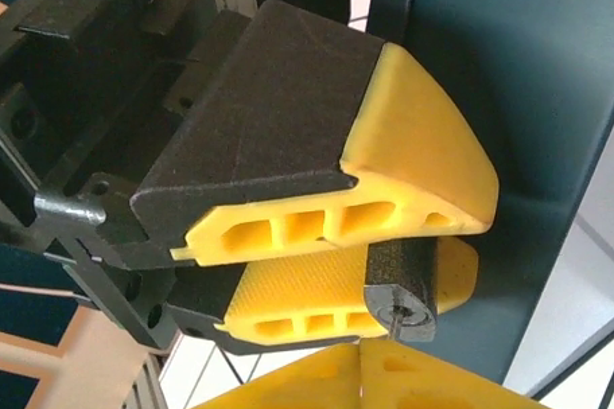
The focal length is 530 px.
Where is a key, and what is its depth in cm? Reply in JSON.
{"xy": [397, 322], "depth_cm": 11.7}
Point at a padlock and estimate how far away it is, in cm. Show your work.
Pixel: (399, 279)
Edges: (364, 290), (435, 290)
Apparent span = 435 − 364 = 71 px
True span ≈ 1.5 cm
Distance = focal length × true span ÷ apparent span = 530 × 1.5 ÷ 71 = 11.2 cm
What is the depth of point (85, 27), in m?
0.097
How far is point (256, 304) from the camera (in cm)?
12.8
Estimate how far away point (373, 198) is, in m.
0.093
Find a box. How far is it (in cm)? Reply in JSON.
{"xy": [563, 46], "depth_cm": 10.1}
